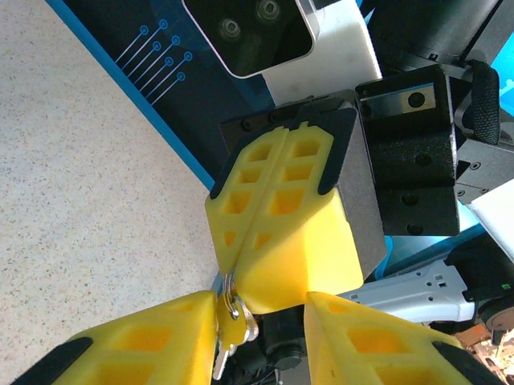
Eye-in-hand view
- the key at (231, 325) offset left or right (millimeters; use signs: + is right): -8
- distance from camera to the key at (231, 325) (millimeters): 88
